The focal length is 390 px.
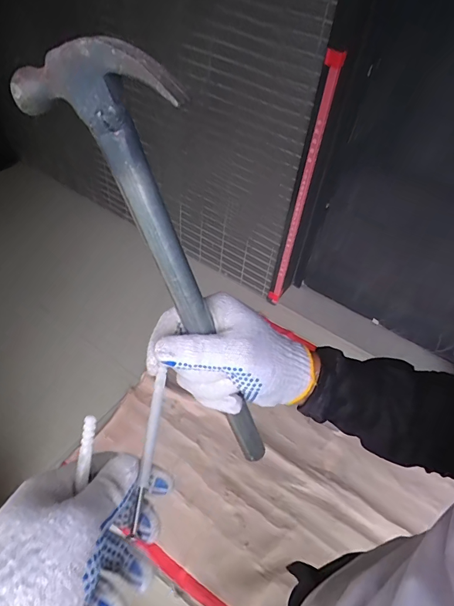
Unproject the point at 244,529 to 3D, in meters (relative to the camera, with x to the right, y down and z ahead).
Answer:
(0.063, 0.782, 1.332)

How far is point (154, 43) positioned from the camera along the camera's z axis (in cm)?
156.8

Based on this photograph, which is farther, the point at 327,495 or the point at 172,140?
the point at 172,140

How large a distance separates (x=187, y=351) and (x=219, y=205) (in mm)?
1671

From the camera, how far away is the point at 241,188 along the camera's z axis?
5.761ft

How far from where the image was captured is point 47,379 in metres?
2.18

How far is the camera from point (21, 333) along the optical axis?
213.6cm

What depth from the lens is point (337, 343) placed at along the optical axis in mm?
1874

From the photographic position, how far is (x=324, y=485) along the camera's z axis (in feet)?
4.65

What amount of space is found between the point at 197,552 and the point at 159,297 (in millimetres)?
1395

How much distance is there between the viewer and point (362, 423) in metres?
0.36

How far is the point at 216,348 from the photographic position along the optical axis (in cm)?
29.8

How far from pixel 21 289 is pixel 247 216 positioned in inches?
50.08

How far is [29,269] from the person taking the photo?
82.80 inches

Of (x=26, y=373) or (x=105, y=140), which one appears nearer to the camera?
(x=105, y=140)

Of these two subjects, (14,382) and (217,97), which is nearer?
(217,97)

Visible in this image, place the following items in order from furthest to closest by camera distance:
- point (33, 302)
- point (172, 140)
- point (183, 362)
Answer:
1. point (33, 302)
2. point (172, 140)
3. point (183, 362)

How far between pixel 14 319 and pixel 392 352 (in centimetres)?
196.3

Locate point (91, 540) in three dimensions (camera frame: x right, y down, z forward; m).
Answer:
(-0.070, 0.123, 0.202)

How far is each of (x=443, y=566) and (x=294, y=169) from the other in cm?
146.3

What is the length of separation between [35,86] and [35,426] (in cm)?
228.9

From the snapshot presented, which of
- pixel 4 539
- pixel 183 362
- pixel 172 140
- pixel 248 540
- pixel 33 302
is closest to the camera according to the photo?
pixel 4 539

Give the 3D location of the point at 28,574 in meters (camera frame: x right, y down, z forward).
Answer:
(-0.091, 0.124, 0.178)
